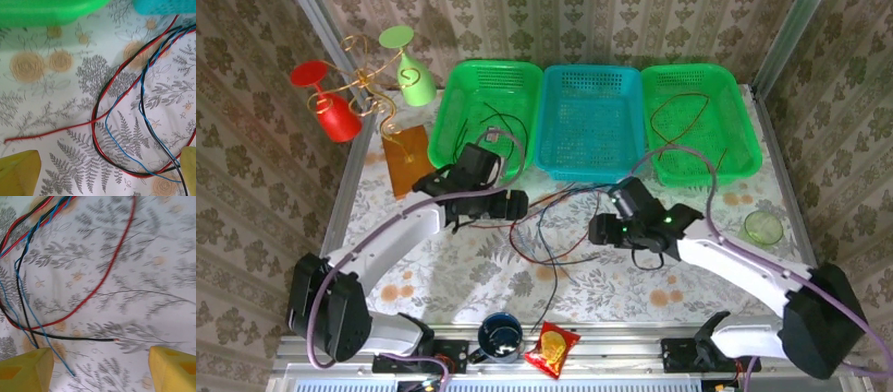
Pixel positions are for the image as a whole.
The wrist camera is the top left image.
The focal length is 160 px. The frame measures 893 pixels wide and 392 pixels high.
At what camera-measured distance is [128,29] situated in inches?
8.86

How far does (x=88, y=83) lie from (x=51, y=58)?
0.058 meters

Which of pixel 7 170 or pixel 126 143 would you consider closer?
pixel 7 170

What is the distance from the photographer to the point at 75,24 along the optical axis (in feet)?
0.703

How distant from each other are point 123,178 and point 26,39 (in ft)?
0.738

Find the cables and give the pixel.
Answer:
[151,61]

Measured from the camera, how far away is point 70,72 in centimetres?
21.2

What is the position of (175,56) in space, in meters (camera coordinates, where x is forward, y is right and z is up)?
(0.235, 0.118, 0.064)

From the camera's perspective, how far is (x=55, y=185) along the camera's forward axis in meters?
0.205

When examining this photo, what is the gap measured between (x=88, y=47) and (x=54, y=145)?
136 mm

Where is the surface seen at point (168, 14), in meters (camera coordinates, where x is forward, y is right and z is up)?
(0.235, 0.107, 0.127)

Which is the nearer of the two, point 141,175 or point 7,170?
point 7,170

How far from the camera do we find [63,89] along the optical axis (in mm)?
210

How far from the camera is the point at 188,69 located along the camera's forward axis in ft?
0.780

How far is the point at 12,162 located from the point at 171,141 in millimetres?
217

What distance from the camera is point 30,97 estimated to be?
20.4 centimetres

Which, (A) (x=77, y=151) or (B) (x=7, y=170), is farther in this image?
(A) (x=77, y=151)

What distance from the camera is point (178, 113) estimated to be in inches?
9.18
